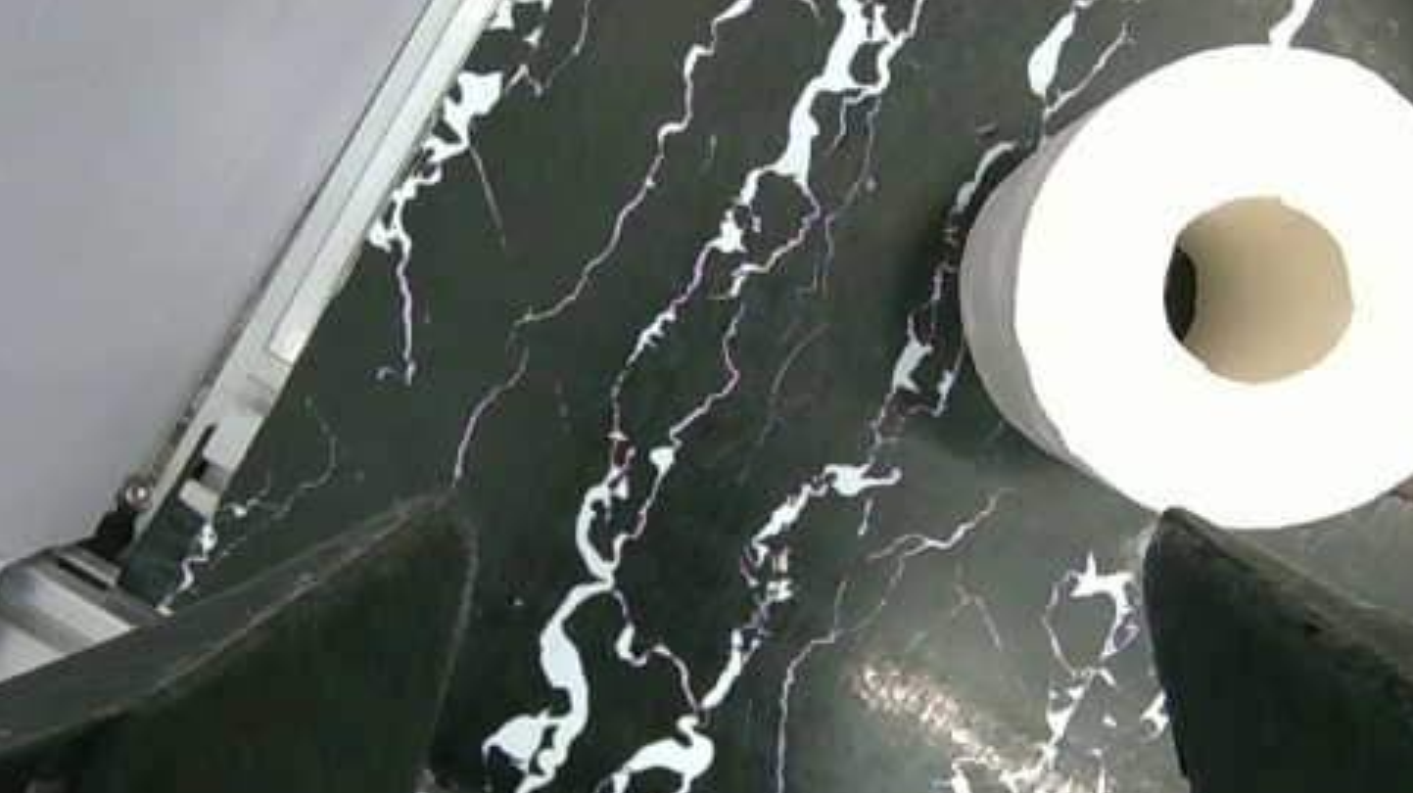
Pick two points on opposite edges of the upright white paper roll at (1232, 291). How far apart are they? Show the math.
Real size ≈ 10.2 cm
Edge pixels: (1130, 86), (1341, 509)
Size in pixels = √((1341 − 1130)² + (509 − 86)²) = 473 px
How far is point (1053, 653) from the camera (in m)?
0.350
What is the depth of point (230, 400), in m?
0.367
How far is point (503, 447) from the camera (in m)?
0.347
